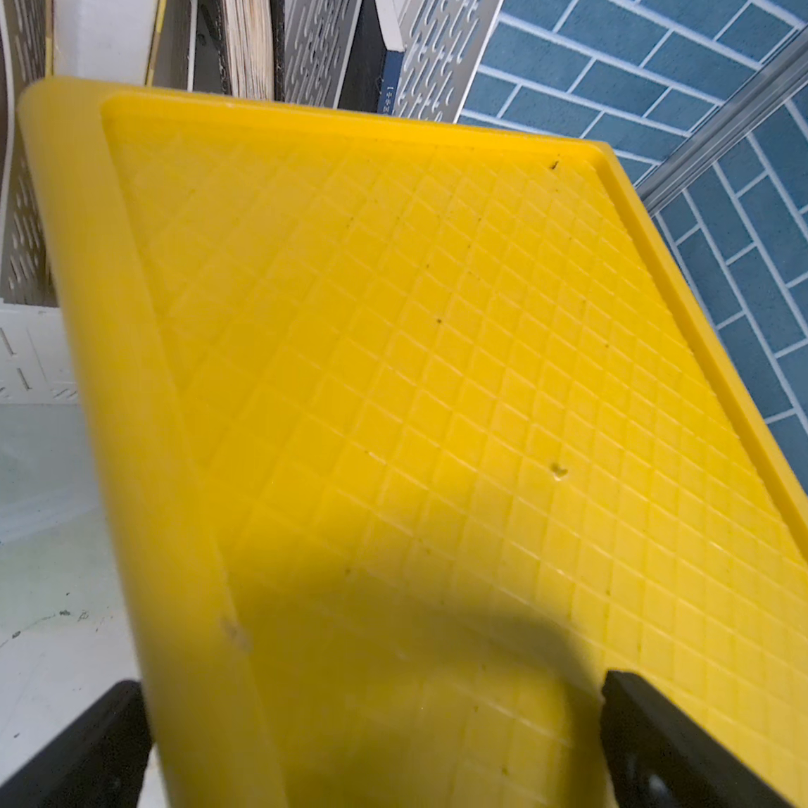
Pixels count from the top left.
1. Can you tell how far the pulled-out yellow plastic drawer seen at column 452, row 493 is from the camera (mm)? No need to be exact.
~99 millimeters
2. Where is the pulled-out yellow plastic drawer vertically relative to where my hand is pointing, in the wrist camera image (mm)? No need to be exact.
up 30 millimeters
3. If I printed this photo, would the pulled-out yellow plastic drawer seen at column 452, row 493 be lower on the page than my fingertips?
no
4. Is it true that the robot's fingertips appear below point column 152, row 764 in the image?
no
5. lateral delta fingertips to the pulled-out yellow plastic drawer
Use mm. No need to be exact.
right 16 millimeters
